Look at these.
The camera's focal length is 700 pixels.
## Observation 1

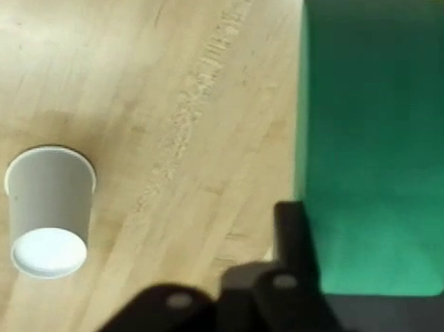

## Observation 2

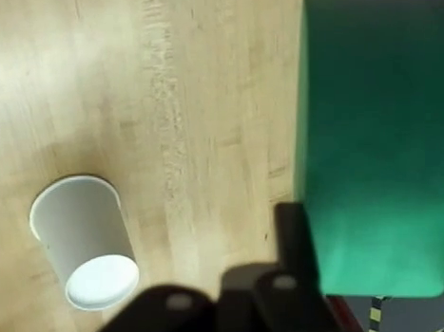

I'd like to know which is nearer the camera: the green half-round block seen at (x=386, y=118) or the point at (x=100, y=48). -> The green half-round block seen at (x=386, y=118)
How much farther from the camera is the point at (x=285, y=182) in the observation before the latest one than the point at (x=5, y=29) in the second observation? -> 19.7cm
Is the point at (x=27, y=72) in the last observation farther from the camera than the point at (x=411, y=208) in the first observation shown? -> Yep
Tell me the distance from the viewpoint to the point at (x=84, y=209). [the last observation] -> 59.1cm
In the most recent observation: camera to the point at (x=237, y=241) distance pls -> 74.9cm
